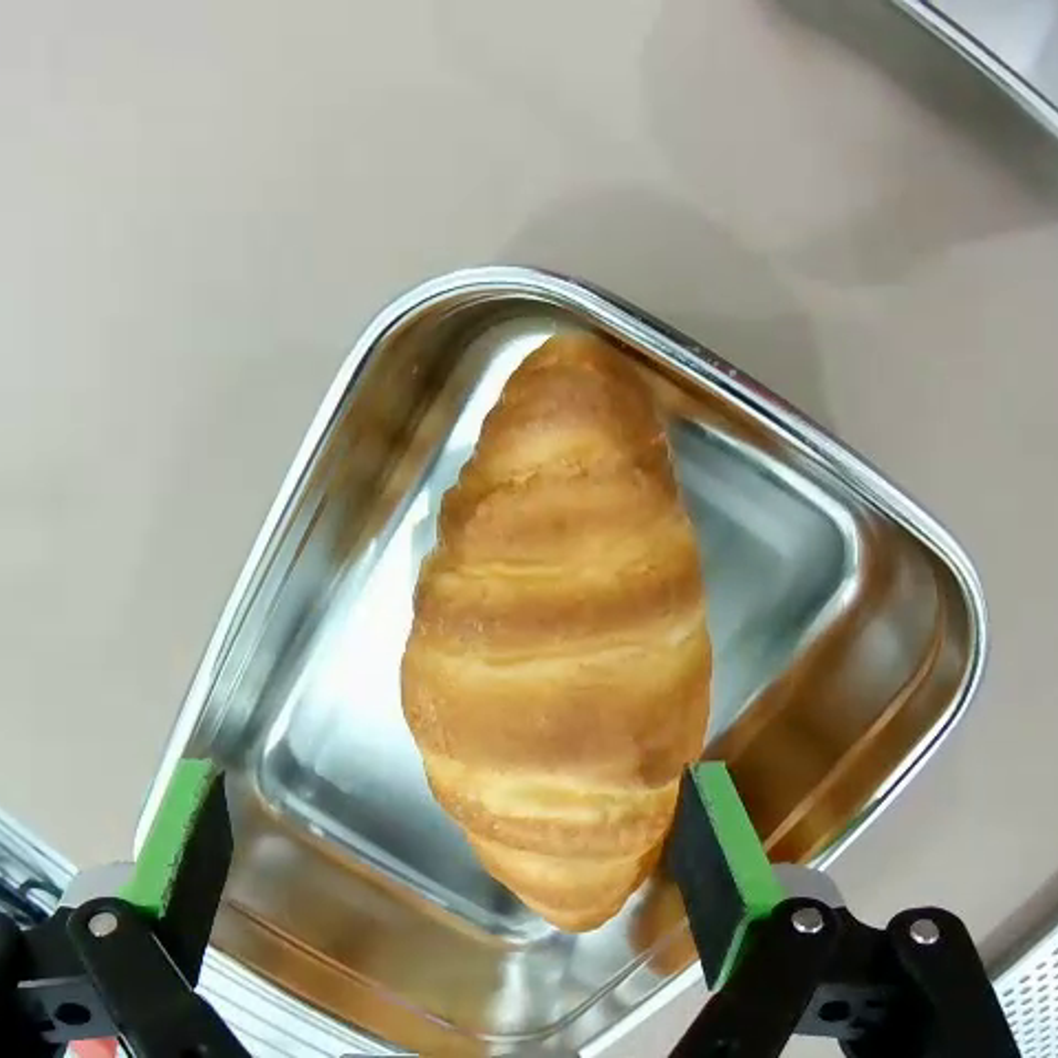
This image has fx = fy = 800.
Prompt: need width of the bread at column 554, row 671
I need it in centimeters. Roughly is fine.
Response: about 6 centimeters

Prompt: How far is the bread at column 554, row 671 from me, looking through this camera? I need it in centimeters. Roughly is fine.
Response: about 15 centimeters

